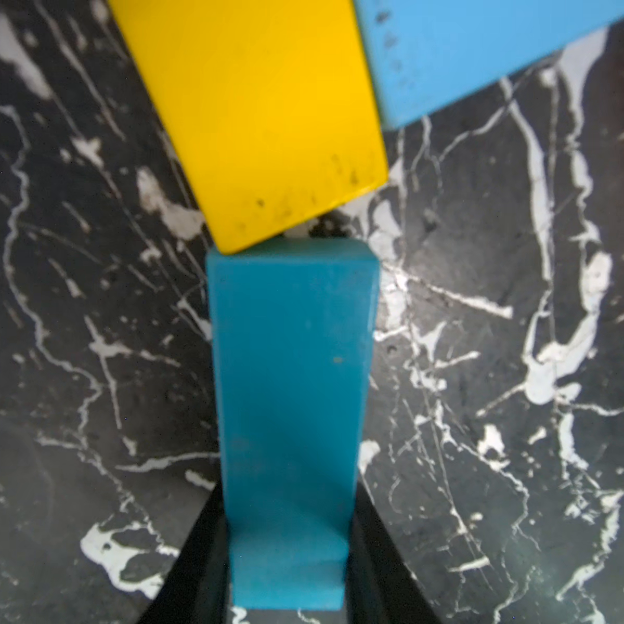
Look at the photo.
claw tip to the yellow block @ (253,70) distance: 0.094 meters
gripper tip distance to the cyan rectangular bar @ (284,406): 0.043 meters
